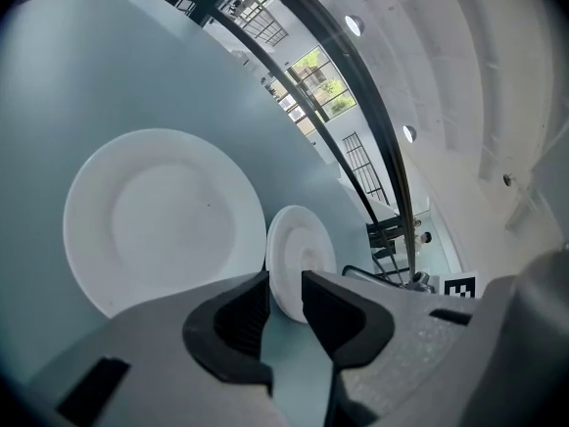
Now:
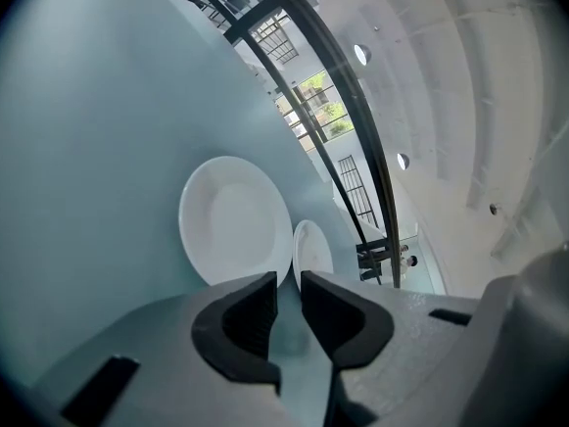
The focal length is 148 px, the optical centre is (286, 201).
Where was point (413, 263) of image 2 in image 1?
[427, 240]
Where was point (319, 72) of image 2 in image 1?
[313, 50]
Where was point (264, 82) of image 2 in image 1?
[255, 69]
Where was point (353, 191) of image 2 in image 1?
[360, 169]
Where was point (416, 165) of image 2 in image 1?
[424, 136]
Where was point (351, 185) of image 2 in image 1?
[357, 163]
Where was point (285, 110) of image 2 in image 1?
[280, 94]
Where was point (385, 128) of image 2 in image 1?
[388, 101]
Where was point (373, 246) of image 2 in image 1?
[385, 225]
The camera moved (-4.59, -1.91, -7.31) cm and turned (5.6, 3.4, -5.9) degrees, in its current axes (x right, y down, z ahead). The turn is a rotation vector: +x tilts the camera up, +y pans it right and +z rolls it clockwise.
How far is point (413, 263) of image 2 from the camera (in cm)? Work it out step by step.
Same point in image 1: (427, 240)
Lens distortion: too large to triangulate
Depth: about 258.0 cm
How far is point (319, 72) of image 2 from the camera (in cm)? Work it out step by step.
Same point in image 1: (313, 50)
Lens distortion: too large to triangulate
Depth: about 548.6 cm
